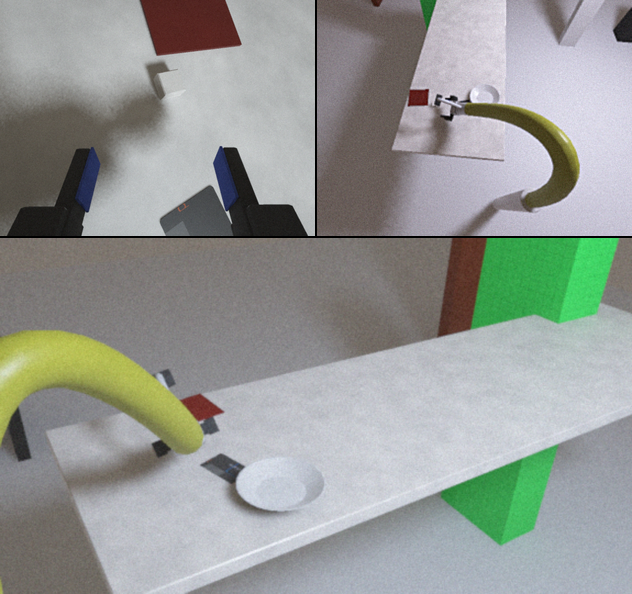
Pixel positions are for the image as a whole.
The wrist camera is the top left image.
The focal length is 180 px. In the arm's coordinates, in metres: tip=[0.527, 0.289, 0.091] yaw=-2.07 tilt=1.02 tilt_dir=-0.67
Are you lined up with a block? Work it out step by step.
Block: at (168, 84)
Where the gripper would land if lowered straight down: (144, 155)
Gap right in the picture ≈ 0.017 m
Gap up in the picture ≈ 0.058 m
Picture right, in the arm's axes = (cos(yaw), sin(yaw)) = (cos(-2.07), sin(-2.07)) = (-0.479, -0.878)
Picture up, in the arm's axes = (-sin(yaw), cos(yaw)) = (0.878, -0.479)
Move = gap right · picture right + gap up · picture up = 0.017 · (-0.479, -0.878) + 0.058 · (0.878, -0.479) = (0.043, -0.043) m
New position = tip + move = (0.527, 0.289) + (0.043, -0.043) = (0.570, 0.246) m
Distance to move = √(0.043² + (-0.043)²) = 0.061 m
Lined up (within 0.02 m)? 0.061 ≥ 0.02, so no
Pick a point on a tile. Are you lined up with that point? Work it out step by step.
Tile: at (189, 25)
Where the gripper would land if lowered straight down: (144, 155)
Gap right in the picture ≈ 0.046 m
Gap up in the picture ≈ 0.130 m
Picture right, in the arm's axes = (cos(yaw), sin(yaw)) = (cos(-2.07), sin(-2.07)) = (-0.479, -0.878)
Picture up, in the arm's axes = (-sin(yaw), cos(yaw)) = (0.878, -0.479)
Move = gap right · picture right + gap up · picture up = 0.046 · (-0.479, -0.878) + 0.130 · (0.878, -0.479) = (0.092, -0.103) m
New position = tip + move = (0.527, 0.289) + (0.092, -0.103) = (0.619, 0.186) m
Distance to move = √(0.092² + (-0.103)²) = 0.138 m
Lined up (within 0.02 m)? 0.138 ≥ 0.02, so no
